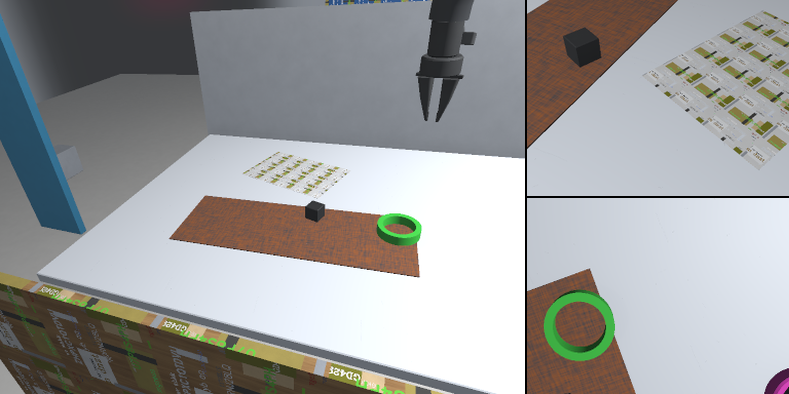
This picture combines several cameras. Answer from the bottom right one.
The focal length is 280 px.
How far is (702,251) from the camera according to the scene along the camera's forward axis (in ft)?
1.417

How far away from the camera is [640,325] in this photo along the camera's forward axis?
43.4 cm

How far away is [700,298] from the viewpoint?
44.5cm

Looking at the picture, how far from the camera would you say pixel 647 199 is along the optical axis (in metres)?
0.400

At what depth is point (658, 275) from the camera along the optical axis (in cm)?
42.5

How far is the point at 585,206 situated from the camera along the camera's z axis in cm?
38.3

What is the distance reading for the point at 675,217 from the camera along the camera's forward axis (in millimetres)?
414
